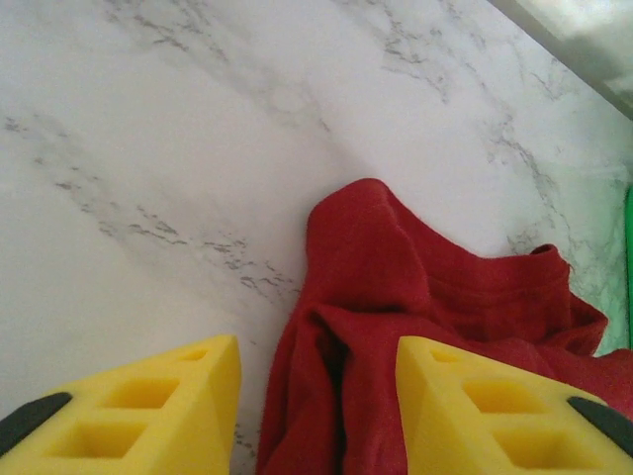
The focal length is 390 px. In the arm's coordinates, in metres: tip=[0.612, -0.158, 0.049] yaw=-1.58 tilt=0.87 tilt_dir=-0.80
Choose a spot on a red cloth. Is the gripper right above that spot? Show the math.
Red cloth: at (386, 279)
Where the gripper would land: (256, 336)
Offset right in the picture: about 0.029 m
Offset up in the picture: about 0.018 m
Picture right, in the arm's axes = (cos(yaw), sin(yaw)) = (cos(-1.58), sin(-1.58)) = (-0.009, -1.000)
Picture up, in the arm's axes = (-sin(yaw), cos(yaw)) = (1.000, -0.009)
Move = offset right * picture right + offset up * picture up = 0.029 * (-0.009, -1.000) + 0.018 * (1.000, -0.009) = (0.018, -0.029) m
New position = tip + move = (0.612, -0.158) + (0.018, -0.029) = (0.630, -0.187) m
Distance to move = sqrt(0.018^2 + (-0.029)^2) = 0.034 m
Lined up (within 0.02 m)? 0.034 >= 0.02, so no
